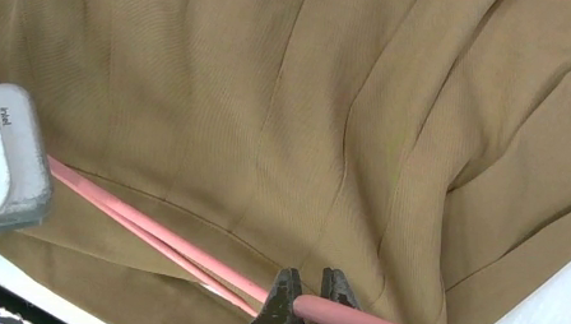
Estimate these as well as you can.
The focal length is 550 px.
Prompt: In this picture, how far from the camera is point 268,190?
(A) 612 millimetres (B) 281 millimetres
Response: (B) 281 millimetres

Prompt: Q: distance between point 190,66 and point 570,211?
(A) 350 millimetres (B) 208 millimetres
Response: (B) 208 millimetres

Prompt: Give the depth of point 156,297 relative to the camera.
(A) 289 millimetres (B) 871 millimetres (C) 1511 millimetres (D) 502 millimetres
Response: (A) 289 millimetres

Prompt: Let me check the distance from point 5,33 to point 156,297.
(A) 1279 millimetres (B) 152 millimetres (C) 629 millimetres (D) 309 millimetres
Response: (B) 152 millimetres

